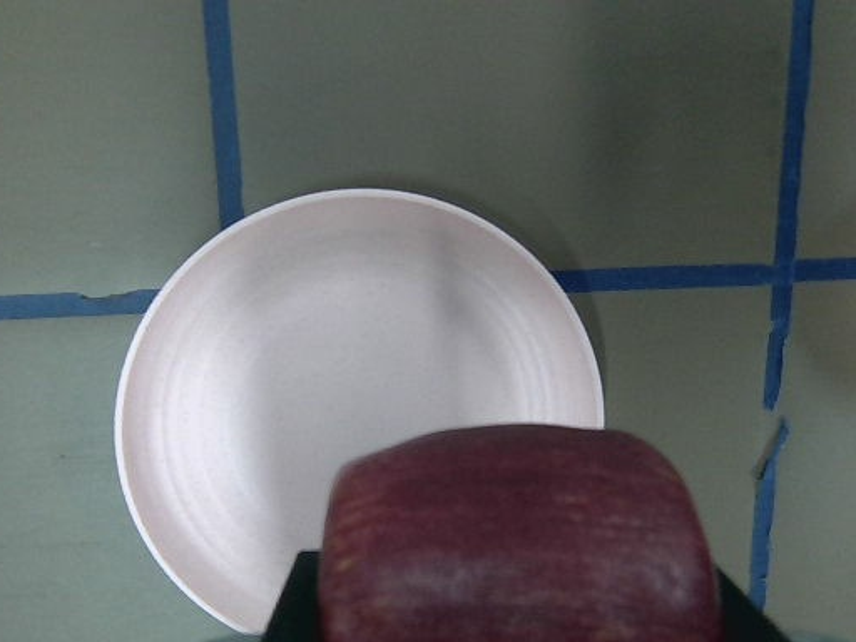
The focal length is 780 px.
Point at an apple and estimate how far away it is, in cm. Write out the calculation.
Pixel: (522, 609)
Opposite edges: (321, 613), (719, 613)
Apparent size = 719 - 321 = 398 px
Actual size: about 6.4 cm
Depth = focal length * actual size / apparent size = 780 * 6.4 / 398 = 12.5 cm
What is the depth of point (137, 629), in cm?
35.4
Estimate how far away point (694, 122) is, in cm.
33.0
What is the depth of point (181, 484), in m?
0.329
